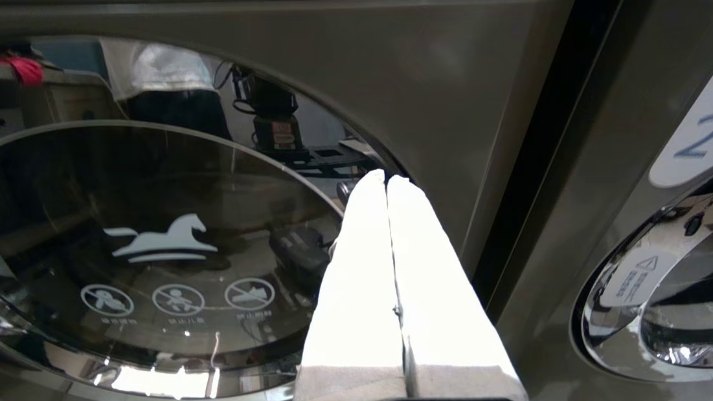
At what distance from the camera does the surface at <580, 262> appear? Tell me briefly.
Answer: Roughly 0.46 m.
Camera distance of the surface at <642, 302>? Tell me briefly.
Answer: About 0.49 m from the camera.
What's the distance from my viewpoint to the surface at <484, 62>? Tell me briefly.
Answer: The surface at <484, 62> sits about 0.29 m away.
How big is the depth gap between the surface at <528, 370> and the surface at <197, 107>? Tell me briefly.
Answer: Estimated 0.33 m.
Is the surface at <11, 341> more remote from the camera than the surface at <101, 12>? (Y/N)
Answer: Y
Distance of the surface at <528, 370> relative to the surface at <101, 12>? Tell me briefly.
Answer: It's about 0.66 m.
